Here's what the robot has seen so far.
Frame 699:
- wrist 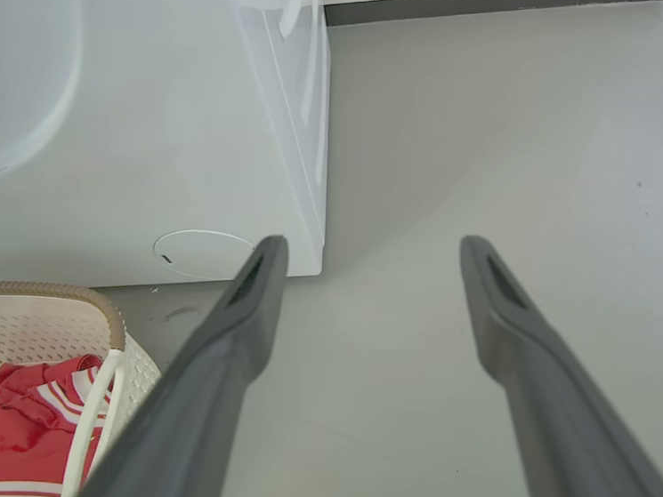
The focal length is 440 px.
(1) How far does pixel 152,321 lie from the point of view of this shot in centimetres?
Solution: 56.6
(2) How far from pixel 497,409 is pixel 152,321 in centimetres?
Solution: 42.1
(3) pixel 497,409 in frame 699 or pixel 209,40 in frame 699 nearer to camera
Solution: pixel 209,40 in frame 699
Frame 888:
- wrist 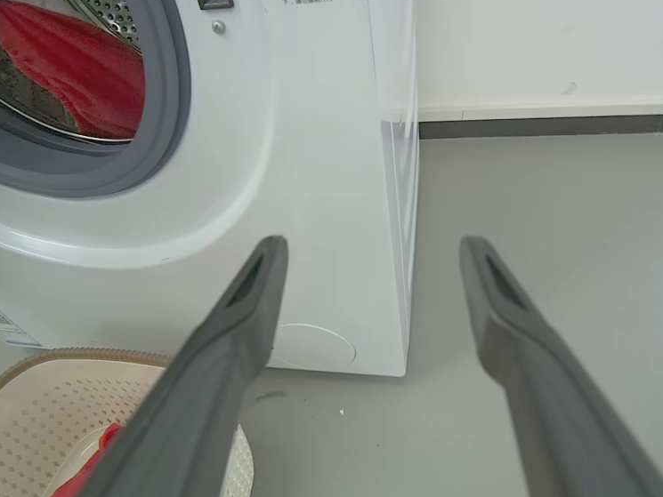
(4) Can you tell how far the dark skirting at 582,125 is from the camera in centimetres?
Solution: 86.7
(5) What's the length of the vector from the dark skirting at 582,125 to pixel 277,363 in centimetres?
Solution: 78.3
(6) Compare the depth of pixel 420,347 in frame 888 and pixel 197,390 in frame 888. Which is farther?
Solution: pixel 420,347 in frame 888
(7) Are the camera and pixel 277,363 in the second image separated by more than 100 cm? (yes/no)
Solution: no
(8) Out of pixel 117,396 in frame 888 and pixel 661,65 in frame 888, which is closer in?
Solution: pixel 117,396 in frame 888
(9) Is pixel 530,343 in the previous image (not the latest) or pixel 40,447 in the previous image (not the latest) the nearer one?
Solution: pixel 530,343 in the previous image (not the latest)
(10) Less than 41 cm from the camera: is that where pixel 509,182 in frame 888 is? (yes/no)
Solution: no
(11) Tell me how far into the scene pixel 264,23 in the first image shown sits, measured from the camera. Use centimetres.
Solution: 31.1
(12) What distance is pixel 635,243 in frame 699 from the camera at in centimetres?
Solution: 52.9
